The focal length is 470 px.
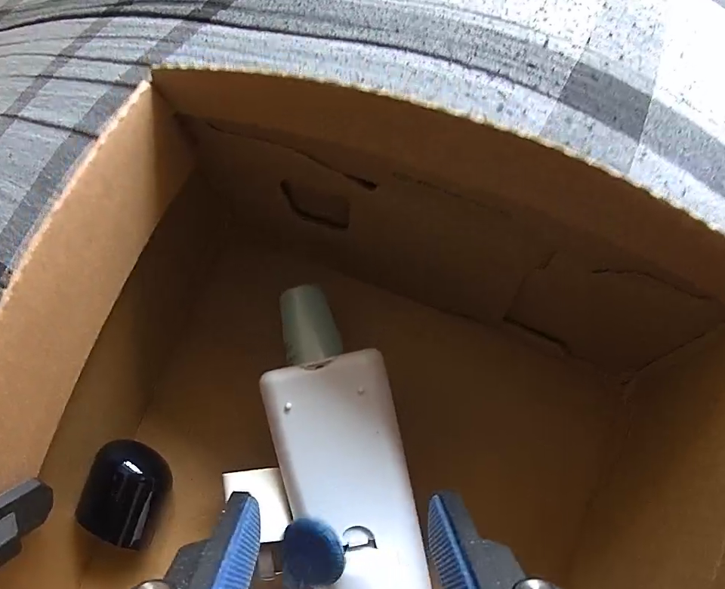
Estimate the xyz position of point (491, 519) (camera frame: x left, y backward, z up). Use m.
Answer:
(-0.055, -0.173, -0.091)

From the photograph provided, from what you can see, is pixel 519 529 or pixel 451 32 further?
pixel 451 32

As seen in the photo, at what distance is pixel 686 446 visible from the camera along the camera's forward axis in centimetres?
12.0

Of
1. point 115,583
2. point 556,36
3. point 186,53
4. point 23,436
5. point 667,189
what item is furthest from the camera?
point 186,53

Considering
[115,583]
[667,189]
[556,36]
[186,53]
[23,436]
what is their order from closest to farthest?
[23,436] < [115,583] < [667,189] < [556,36] < [186,53]

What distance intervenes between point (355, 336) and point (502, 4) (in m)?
0.278

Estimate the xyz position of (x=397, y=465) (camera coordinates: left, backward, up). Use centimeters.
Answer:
(-1.2, -15.4, -5.9)

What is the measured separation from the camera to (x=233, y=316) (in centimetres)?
21.2

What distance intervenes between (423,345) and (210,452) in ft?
0.346

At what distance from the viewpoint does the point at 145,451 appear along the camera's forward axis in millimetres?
170

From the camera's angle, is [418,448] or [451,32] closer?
[418,448]

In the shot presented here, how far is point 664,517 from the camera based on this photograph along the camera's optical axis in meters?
0.113

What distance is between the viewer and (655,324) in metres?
0.145

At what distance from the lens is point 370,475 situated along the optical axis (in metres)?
0.152

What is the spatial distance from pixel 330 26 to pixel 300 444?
284 millimetres

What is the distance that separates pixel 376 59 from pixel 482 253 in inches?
7.11

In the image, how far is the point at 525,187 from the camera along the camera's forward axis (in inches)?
4.96

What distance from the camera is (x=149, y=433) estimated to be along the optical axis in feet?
0.635

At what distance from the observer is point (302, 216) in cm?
19.4

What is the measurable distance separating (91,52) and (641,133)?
1.382 ft

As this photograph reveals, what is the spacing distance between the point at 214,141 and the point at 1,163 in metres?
0.261

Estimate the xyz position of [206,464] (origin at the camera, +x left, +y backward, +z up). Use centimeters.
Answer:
(6.9, -18.8, -7.3)

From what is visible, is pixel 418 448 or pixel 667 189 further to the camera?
pixel 667 189
